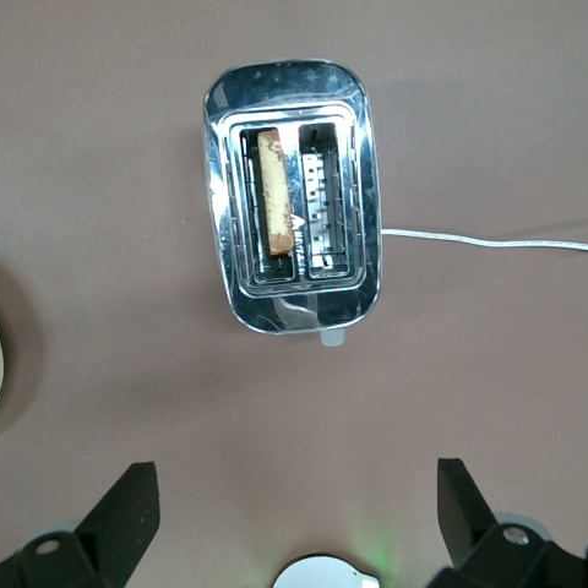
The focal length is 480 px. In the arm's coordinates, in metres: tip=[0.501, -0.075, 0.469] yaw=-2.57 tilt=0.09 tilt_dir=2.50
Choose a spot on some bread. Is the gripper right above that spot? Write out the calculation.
Bread: at (277, 192)
Going straight down, the gripper lands at: (306, 298)
Offset right in the picture ≈ -0.024 m
Offset up in the picture ≈ 0.098 m
Picture right, in the arm's axes = (cos(yaw), sin(yaw)) = (cos(-2.57), sin(-2.57)) = (-0.841, -0.541)
Picture up, in the arm's axes = (-sin(yaw), cos(yaw)) = (0.541, -0.841)
Move = offset right × picture right + offset up × picture up = -0.024 × (-0.841, -0.541) + 0.098 × (0.541, -0.841) = (0.073, -0.069) m
Goal = tip + move = (0.501, -0.075) + (0.073, -0.069) = (0.574, -0.144) m
Distance to move = √(0.073² + (-0.069)²) = 0.100 m
Lined up (within 0.02 m)? 0.100 ≥ 0.02, so no
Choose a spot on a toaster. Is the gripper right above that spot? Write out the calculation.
Toaster: at (292, 300)
Going straight down, the gripper lands at: (306, 298)
Offset right in the picture ≈ -0.013 m
Offset up in the picture ≈ -0.002 m
Picture right, in the arm's axes = (cos(yaw), sin(yaw)) = (cos(-2.57), sin(-2.57)) = (-0.841, -0.541)
Picture up, in the arm's axes = (-sin(yaw), cos(yaw)) = (0.541, -0.841)
Move = offset right × picture right + offset up × picture up = -0.013 × (-0.841, -0.541) + (-0.002) × (0.541, -0.841) = (0.010, 0.009) m
Goal = tip + move = (0.501, -0.075) + (0.010, 0.009) = (0.511, -0.066) m
Distance to move = √(0.010² + 0.009²) = 0.013 m
Lined up (within 0.02 m)? 0.013 < 0.02, so yes
